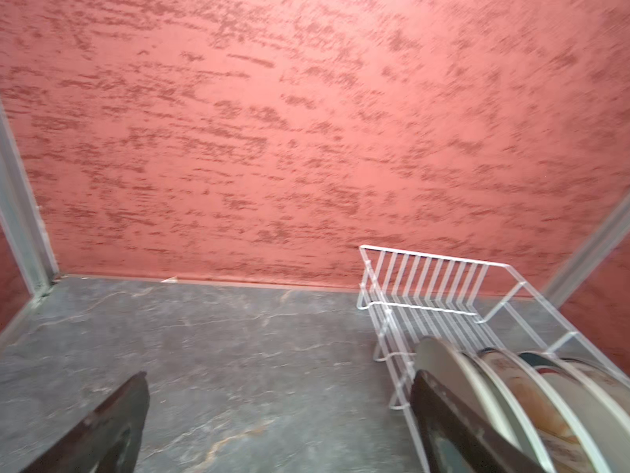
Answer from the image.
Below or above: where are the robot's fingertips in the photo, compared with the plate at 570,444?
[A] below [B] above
B
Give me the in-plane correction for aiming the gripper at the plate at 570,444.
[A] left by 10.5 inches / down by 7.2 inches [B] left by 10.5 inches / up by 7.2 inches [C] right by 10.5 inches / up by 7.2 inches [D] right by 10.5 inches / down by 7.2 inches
D
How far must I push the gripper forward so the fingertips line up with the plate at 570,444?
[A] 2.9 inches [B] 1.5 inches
A
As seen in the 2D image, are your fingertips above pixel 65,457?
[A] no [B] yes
B
